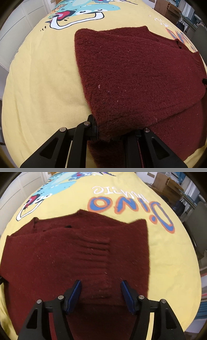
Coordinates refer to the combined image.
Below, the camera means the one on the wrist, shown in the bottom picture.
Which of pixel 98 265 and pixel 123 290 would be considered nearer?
pixel 123 290

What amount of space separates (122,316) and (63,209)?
31.9 centimetres

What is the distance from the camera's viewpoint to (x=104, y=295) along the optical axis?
117 millimetres

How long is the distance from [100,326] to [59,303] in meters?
0.096

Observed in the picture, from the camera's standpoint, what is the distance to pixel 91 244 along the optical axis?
0.469 feet

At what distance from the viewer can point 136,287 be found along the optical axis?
11.6 cm

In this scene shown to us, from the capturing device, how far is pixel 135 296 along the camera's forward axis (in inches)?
3.03

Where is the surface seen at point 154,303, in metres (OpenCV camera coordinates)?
(0.058, 0.048, 0.065)

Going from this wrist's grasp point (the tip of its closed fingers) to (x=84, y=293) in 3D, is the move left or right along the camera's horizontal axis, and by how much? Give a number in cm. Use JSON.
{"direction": "left", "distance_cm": 2.9}

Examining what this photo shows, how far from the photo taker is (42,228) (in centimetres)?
16.4

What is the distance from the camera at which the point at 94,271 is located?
5.17 inches

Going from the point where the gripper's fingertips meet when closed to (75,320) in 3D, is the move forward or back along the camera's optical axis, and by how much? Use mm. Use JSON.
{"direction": "back", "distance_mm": 22}

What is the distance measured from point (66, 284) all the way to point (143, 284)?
0.131 m

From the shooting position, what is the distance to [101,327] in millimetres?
105

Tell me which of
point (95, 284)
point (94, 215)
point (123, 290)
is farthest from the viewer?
point (94, 215)

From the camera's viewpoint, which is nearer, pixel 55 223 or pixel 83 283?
pixel 83 283

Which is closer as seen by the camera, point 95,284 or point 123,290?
point 123,290

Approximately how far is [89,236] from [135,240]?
8.7 cm

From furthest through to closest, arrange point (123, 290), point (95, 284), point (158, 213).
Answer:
point (158, 213) > point (95, 284) > point (123, 290)

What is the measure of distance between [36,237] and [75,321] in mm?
215

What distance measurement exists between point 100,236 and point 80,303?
0.128 m

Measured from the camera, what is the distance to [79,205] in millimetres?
207

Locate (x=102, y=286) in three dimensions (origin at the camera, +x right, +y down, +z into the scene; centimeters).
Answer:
(0.1, 4.1, 12.1)

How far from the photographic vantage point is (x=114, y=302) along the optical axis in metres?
0.115

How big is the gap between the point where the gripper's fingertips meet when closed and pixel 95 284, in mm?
14

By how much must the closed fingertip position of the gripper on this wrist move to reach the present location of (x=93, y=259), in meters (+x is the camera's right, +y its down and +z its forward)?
(-0.015, -0.038, 0.007)

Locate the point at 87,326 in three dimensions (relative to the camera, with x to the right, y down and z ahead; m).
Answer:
(-0.026, 0.119, 0.105)
